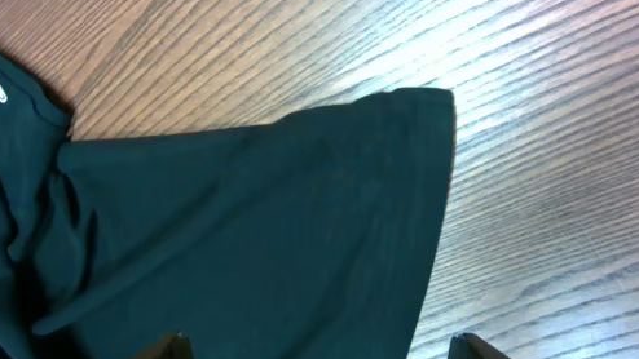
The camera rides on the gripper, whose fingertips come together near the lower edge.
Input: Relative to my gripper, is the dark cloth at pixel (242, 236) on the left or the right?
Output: Relative to the gripper, the dark cloth at pixel (242, 236) is on the left.
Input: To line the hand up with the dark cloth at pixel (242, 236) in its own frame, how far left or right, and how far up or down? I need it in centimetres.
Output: To line the gripper up with the dark cloth at pixel (242, 236) in its own frame, it should move 5.8 centimetres left and 8.2 centimetres down.
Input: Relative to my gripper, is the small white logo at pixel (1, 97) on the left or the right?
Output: Relative to the gripper, the small white logo at pixel (1, 97) is on the left.
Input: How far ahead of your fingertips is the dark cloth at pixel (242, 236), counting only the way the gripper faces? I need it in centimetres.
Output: The forward distance from the fingertips along the tool axis to the dark cloth at pixel (242, 236) is 20.0 centimetres.
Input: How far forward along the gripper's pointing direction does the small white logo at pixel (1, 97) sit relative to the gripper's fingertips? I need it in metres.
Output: The forward distance from the fingertips along the tool axis to the small white logo at pixel (1, 97) is 0.299 metres.
